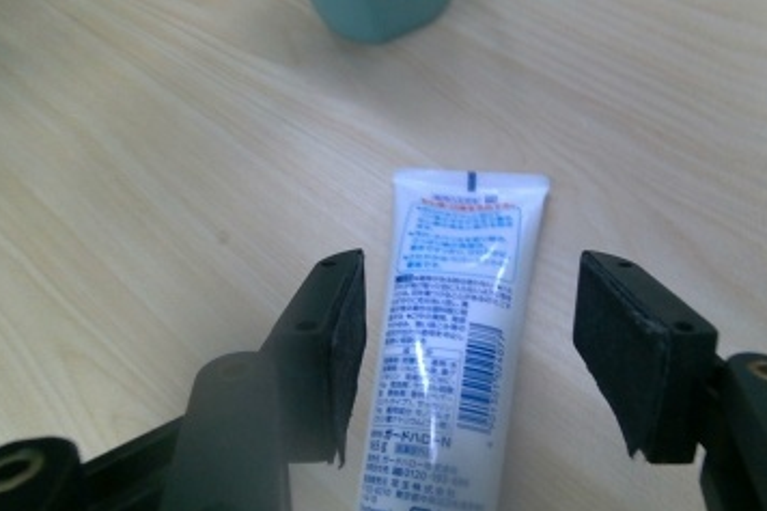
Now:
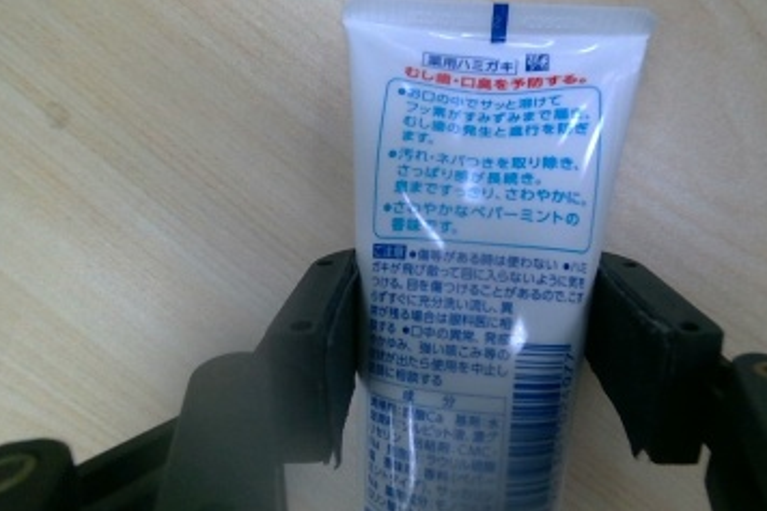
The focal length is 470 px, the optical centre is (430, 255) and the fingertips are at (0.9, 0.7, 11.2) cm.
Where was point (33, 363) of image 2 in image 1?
[166, 386]
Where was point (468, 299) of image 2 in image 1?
[444, 299]
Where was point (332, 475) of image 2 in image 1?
[337, 475]
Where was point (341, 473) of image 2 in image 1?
[345, 471]
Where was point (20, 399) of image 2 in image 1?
[150, 412]
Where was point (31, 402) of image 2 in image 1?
[156, 414]
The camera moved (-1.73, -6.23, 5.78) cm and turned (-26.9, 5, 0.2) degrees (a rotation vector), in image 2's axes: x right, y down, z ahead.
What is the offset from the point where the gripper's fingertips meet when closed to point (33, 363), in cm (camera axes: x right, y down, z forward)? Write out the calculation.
Match in image 1: (166, 386)
Lens distortion: small
Without the rotation = (166, 386) rotated by (26.9, -5, -0.2) degrees = (115, 163)
Disparity in y = 163 - 363 = -200 px
Pixels from centre = 163 - 255 = -92 px
Depth = (focal length × move down - pixels from centre × move ahead) / disparity = (470 × (-6.23) - (-92) × 5.78) / (-200) = (-2928.1 - (-531.76)) / (-200) = -2396.34 / (-200) = 12.0 cm
Right of the camera = (x - centre x) × depth / focal length = (33 - 430) × 12.0 / 470 = -10.1 cm
Down from the camera = (y - centre y) × depth / focal length = (363 - 255) × 12.0 / 470 = 2.8 cm
From the fingertips = (right, down, depth) - fingertips = (-10.1, 2.8, 12.0) - (0.9, 0.7, 11.2) = (-11.0, 2.1, 0.8) cm
Between the fingers? no
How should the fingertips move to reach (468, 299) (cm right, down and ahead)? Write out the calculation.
Match in image 1: (444, 299)
Lens distortion: small
Without the rotation = (444, 299) rotated by (26.9, -5, -0.2) degrees = (401, 69)
Disparity in y = 69 - 299 = -230 px
Pixels from centre = 69 - 255 = -186 px
Depth = (focal length × move down - pixels from centre × move ahead) / disparity = (470 × (-6.23) - (-186) × 5.78) / (-230) = (-2928.1 - (-1075.08)) / (-230) = -1853.02 / (-230) = 8.1 cm
Right of the camera = (x - centre x) × depth / focal length = (468 - 430) × 8.1 / 470 = 0.7 cm
Down from the camera = (y - centre y) × depth / focal length = (299 - 255) × 8.1 / 470 = 0.8 cm
From the fingertips = (right, down, depth) - fingertips = (0.7, 0.8, 8.1) - (0.9, 0.7, 11.2) = (-0.2, 0.1, -3.1) cm
Between the fingers? maybe
